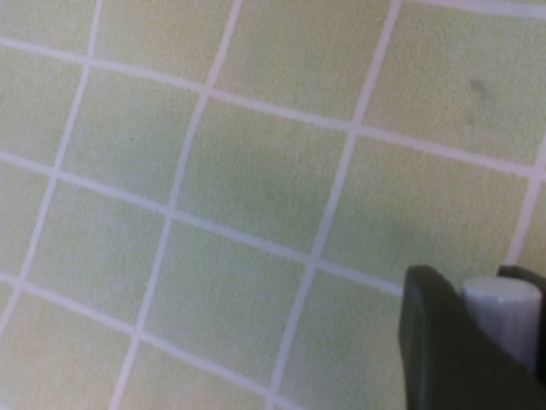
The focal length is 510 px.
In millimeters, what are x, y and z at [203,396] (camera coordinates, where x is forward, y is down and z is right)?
(164, 59, -20)

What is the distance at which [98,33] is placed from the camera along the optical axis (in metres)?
0.19

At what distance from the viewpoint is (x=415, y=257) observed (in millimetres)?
144

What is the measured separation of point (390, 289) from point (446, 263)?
0.02 metres

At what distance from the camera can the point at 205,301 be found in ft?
0.55

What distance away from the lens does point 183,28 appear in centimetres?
17.9

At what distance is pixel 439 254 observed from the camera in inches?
5.61

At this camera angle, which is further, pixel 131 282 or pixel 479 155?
pixel 131 282

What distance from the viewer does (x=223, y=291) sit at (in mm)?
165

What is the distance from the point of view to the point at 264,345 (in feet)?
0.52

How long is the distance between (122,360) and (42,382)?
0.111ft

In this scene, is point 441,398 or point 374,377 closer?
point 441,398

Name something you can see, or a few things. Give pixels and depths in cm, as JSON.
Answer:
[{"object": "pale grey pen", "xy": [502, 301], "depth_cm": 10.2}]

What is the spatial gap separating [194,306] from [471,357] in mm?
107

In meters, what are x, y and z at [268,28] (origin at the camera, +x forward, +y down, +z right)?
(0.169, -0.059, 0.001)

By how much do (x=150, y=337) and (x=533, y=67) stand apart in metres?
0.14

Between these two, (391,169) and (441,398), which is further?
(391,169)

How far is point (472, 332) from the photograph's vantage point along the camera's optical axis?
0.08 meters
